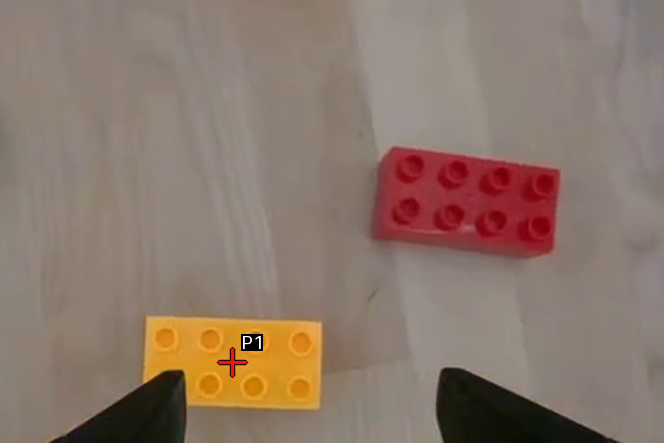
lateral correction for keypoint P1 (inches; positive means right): -0.7
